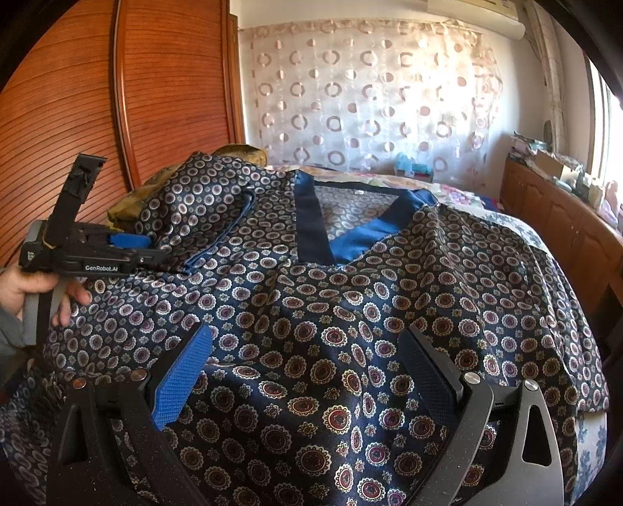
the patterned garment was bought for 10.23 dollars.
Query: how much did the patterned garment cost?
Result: 10.23 dollars
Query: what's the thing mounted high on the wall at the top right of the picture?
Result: it's a white air conditioner, only partly in view.
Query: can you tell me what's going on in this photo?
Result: a dark patterned garment with a blue-trimmed v-neck is spread out on a bed in a bedroom, with black gripper jaws in front and a hand holding another gripper at the left.
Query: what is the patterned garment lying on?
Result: a bed
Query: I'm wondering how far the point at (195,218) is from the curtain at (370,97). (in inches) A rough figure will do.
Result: 76 in
